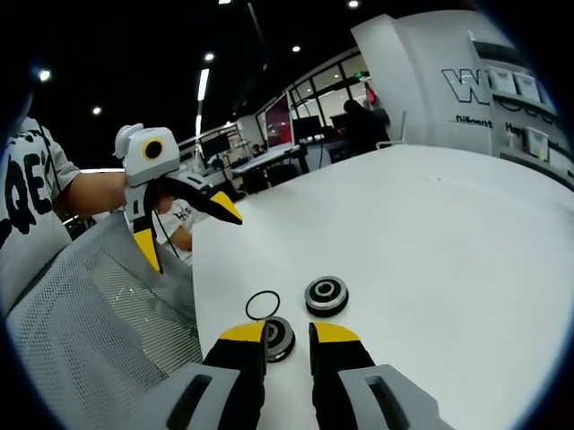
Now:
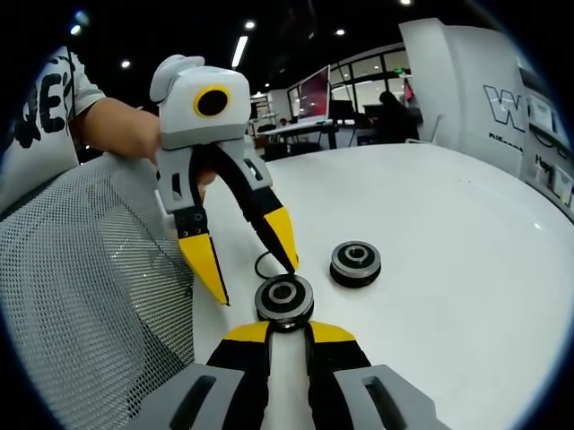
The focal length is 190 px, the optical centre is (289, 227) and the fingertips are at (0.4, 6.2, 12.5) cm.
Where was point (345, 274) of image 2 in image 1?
[318, 308]
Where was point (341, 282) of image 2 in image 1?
[316, 314]
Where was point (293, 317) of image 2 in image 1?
[278, 349]
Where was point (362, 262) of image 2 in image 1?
[331, 295]
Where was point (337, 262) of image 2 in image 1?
[310, 299]
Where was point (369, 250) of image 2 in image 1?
[335, 283]
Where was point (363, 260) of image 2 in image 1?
[331, 293]
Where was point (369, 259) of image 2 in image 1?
[337, 291]
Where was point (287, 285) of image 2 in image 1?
[270, 326]
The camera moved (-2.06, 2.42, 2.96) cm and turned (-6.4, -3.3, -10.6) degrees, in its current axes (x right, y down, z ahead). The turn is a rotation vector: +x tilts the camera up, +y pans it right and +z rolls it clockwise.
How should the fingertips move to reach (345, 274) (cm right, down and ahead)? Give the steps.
Match in image 1: (318, 308)
Lens distortion: too large to triangulate
Estimated depth ≈ 13.7 cm
Right of the camera ≈ 4.3 cm
Down from the camera ≈ 3.6 cm
From the fingertips = (right, down, depth) − fingertips = (4.3, 3.6, 13.7) − (0.4, 6.2, 12.5) = (3.9, -2.6, 1.2) cm
Would closing now pinch that exact spot? no
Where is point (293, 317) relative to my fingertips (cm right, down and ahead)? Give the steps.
Match in image 1: (278, 349)
Lens distortion: too large to triangulate
Estimated depth ≈ 11.1 cm
Right of the camera ≈ 0.3 cm
Down from the camera ≈ 5.7 cm
From the fingertips = (right, down, depth) − fingertips = (0.3, 5.7, 11.1) − (0.4, 6.2, 12.5) = (-0.1, -0.5, -1.4) cm
Would closing now pinch that exact spot? yes
